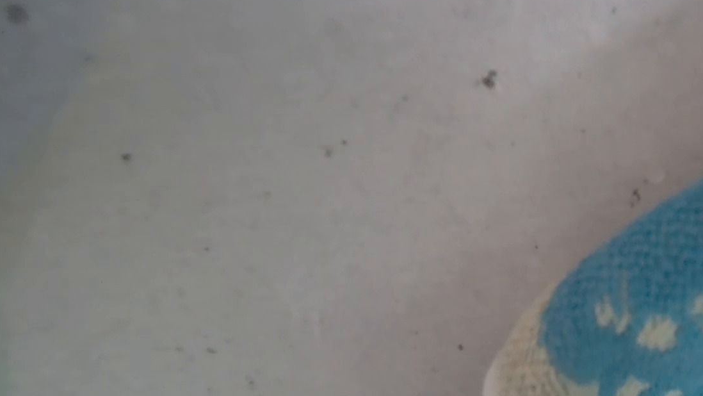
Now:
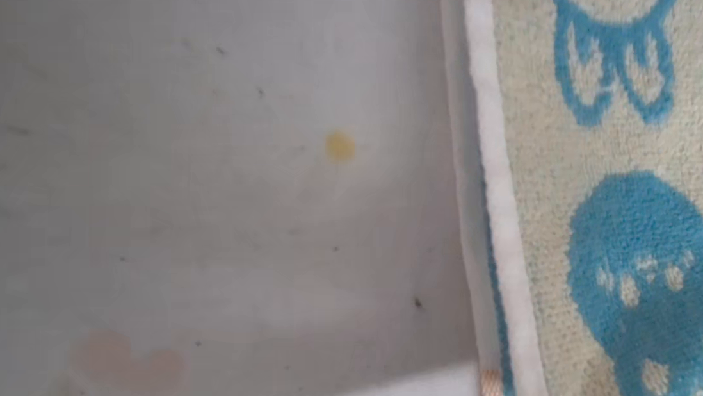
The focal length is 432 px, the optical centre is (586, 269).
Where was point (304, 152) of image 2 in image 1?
out of view
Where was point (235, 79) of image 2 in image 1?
[222, 373]
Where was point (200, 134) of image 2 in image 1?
out of view
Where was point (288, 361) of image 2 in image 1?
out of view
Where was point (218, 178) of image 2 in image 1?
out of view
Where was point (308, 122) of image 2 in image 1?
out of view
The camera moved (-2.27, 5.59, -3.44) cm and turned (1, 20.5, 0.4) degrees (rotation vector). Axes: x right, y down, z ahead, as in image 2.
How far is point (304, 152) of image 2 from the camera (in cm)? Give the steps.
Match in image 1: out of view, so can't triangulate
Estimated depth ≈ 9.4 cm
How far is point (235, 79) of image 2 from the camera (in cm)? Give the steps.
Match in image 1: (222, 373)
Lens distortion: small, but non-square pixels can throw off triangulation
Estimated depth ≈ 8.7 cm
